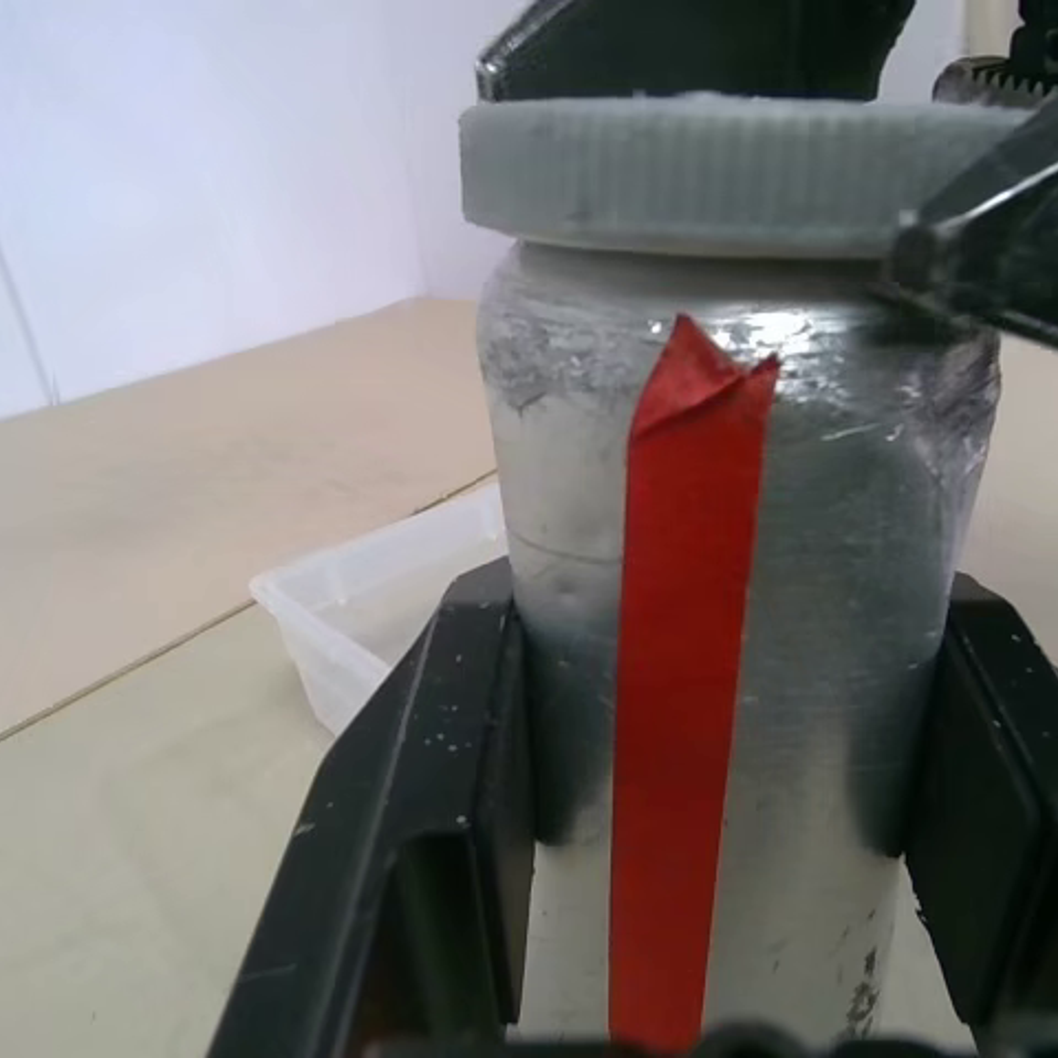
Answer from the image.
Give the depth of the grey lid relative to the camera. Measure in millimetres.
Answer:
57
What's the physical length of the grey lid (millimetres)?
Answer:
35
